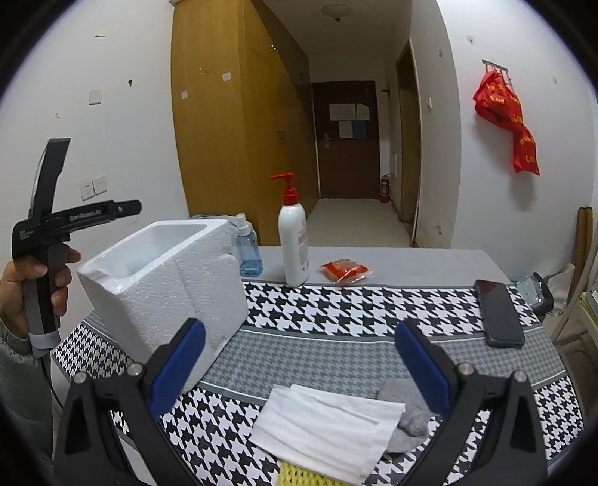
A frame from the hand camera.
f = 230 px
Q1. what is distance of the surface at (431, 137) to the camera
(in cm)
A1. 134.0 cm

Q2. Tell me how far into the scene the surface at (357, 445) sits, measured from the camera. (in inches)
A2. 5.3 in

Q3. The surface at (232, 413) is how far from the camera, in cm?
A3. 20.4 cm

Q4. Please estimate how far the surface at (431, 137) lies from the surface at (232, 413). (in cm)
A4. 188.3 cm

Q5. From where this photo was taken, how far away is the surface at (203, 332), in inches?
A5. 4.1 in

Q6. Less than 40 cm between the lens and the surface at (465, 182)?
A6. no

